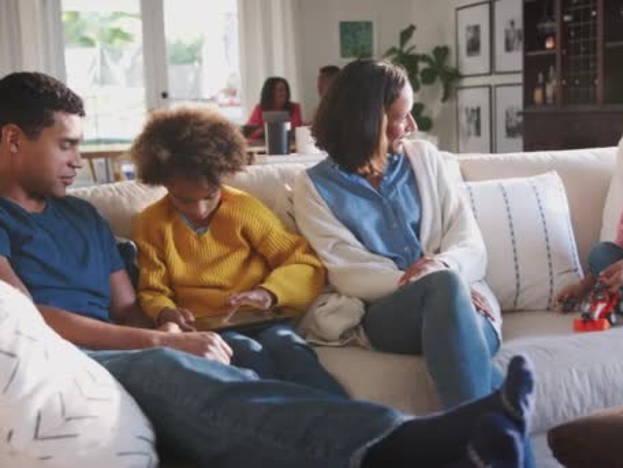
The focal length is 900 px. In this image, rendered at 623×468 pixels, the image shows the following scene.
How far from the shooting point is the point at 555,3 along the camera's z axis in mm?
5629

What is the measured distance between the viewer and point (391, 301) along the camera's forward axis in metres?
1.97

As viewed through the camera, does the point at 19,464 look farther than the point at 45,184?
No

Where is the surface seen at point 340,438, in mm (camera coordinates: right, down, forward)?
(37, 260, 1142)

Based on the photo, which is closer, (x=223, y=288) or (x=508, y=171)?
(x=223, y=288)

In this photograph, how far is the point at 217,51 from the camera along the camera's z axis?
7.70 m

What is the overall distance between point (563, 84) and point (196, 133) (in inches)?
159

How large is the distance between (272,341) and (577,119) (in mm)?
3923

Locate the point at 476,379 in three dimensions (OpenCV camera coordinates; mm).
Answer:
(316, 279, 1715)

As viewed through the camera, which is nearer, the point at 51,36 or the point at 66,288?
the point at 66,288

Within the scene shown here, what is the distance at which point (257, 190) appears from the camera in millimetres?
2323

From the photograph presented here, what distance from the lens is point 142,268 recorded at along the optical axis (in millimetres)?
2043

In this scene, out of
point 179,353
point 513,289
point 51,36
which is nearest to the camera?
point 179,353

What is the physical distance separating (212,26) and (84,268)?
239 inches

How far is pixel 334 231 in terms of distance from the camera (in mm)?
2124

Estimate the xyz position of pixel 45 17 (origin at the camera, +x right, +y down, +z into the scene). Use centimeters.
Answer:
(-214, -174, 726)

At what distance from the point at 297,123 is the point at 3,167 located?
4613 mm

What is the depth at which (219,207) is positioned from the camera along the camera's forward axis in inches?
83.1

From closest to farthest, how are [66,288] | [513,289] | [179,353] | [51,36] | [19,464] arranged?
[19,464], [179,353], [66,288], [513,289], [51,36]

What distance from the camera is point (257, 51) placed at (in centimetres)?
753

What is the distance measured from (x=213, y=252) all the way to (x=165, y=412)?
29.1 inches

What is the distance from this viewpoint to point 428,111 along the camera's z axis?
308 inches

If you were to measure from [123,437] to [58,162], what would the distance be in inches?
31.6
